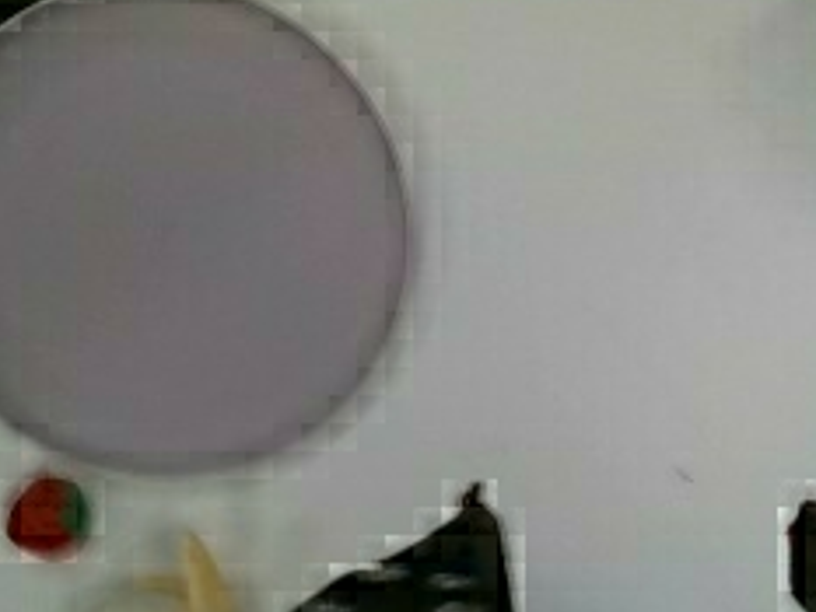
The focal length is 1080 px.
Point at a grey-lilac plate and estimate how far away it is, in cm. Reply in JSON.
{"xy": [159, 229], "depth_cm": 51.0}
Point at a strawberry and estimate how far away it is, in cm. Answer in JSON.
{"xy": [50, 519], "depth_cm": 52.3}
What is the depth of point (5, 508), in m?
0.525
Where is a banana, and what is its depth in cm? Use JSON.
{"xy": [211, 610], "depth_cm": 51.1}
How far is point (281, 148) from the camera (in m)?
0.515
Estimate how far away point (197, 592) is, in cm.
51.1
